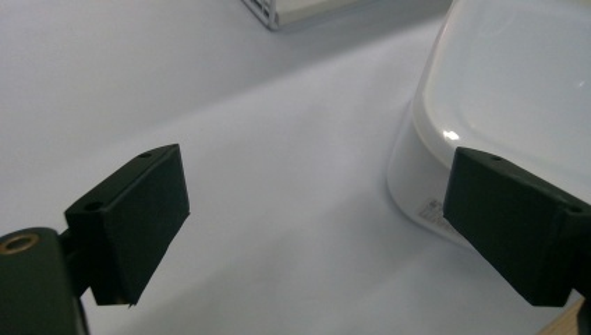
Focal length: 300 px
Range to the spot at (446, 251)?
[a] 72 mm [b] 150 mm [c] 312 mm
b
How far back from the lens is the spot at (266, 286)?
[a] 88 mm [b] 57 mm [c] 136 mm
c
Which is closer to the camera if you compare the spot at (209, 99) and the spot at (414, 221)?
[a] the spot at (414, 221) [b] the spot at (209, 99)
a
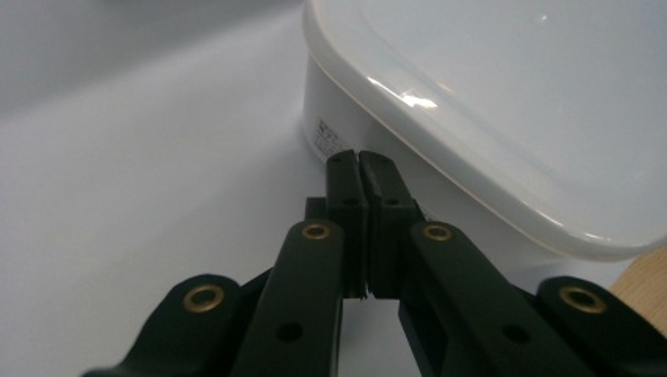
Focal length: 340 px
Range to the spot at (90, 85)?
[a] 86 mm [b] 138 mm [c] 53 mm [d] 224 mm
b
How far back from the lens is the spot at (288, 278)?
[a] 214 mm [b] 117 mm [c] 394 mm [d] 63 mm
d
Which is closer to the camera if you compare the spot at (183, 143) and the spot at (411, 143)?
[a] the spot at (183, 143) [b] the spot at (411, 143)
b
